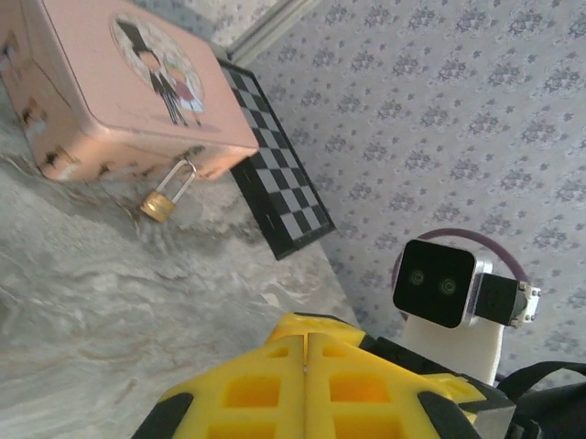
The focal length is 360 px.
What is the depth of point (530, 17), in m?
0.60
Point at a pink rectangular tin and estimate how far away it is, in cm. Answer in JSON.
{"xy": [119, 93], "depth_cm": 30.9}
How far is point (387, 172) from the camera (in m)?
0.73
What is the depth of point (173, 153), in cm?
37.1
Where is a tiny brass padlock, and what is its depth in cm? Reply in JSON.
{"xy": [157, 206], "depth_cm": 37.9}
